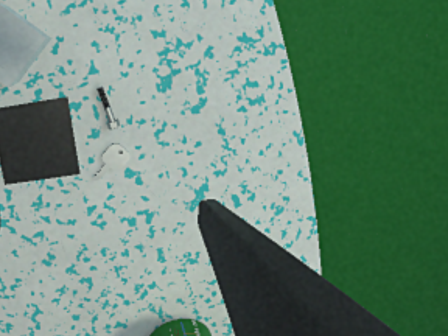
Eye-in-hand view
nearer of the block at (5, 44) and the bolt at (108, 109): block
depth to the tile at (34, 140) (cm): 34.5
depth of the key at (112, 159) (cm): 36.9
